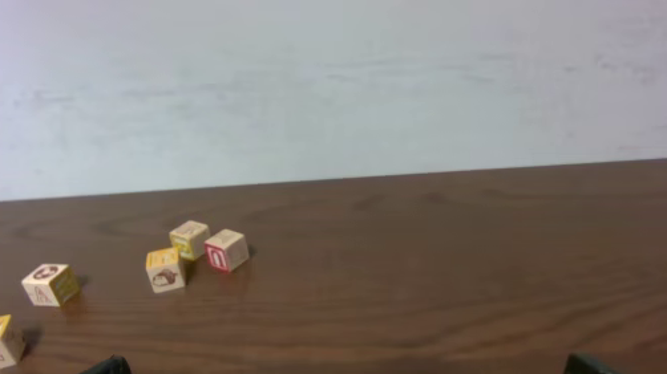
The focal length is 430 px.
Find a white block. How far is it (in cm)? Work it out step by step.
Location: (52, 283)
Edge pixels: (50, 264), (50, 305)
Apparent span = 305 - 264 = 41 px
Real span ≈ 3.9 cm
Depth = focal length × real span / apparent span = 430 × 3.9 / 41 = 40.9 cm
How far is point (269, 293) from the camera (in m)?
0.405
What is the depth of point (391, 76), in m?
0.541
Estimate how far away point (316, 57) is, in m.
0.531
